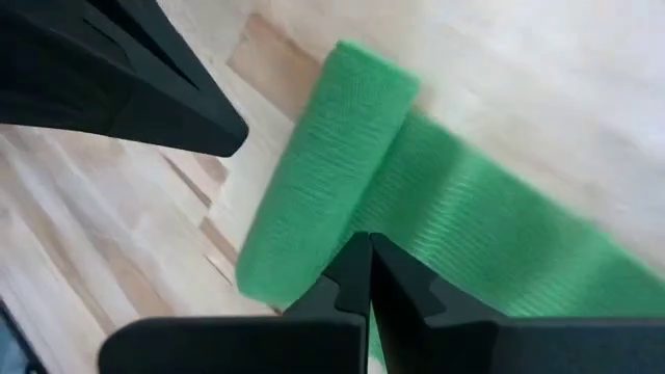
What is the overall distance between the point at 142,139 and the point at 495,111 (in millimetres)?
124

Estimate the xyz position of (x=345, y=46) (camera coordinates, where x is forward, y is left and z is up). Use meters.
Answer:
(0.131, -0.003, 0.056)

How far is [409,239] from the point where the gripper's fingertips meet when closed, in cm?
3.0

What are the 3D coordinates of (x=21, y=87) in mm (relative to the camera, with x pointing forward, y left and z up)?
(83, 79, 25)

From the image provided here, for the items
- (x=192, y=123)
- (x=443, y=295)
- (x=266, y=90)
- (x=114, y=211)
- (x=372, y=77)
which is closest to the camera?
(x=443, y=295)

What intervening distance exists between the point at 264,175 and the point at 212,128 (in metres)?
0.073

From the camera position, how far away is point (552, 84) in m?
0.121

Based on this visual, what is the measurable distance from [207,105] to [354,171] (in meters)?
0.058

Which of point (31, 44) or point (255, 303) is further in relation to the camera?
point (255, 303)

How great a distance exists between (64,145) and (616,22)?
330 millimetres

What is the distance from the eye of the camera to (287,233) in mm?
139

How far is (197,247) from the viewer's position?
0.203m

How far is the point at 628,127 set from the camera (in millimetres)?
113

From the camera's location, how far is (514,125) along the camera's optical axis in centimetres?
12.7

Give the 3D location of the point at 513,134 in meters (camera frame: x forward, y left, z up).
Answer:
(0.128, -0.067, 0.021)

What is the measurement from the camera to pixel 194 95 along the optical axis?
0.099m

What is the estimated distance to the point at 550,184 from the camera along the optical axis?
124 millimetres

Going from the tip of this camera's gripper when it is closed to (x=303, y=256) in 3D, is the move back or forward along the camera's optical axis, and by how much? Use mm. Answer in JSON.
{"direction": "forward", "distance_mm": 33}

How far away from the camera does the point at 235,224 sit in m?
0.189

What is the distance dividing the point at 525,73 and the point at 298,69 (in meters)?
0.098

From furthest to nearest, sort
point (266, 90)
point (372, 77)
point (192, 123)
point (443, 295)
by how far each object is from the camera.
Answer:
1. point (266, 90)
2. point (372, 77)
3. point (192, 123)
4. point (443, 295)

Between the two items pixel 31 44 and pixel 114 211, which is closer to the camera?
pixel 31 44

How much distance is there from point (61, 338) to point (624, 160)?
39.0 cm

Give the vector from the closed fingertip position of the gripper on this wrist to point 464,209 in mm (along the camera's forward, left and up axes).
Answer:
(17, -37, 11)

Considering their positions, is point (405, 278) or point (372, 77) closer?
point (405, 278)

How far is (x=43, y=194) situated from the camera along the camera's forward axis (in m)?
0.269

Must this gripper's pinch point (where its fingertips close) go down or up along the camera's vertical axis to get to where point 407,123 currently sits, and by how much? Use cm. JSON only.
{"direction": "up", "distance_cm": 4.5}
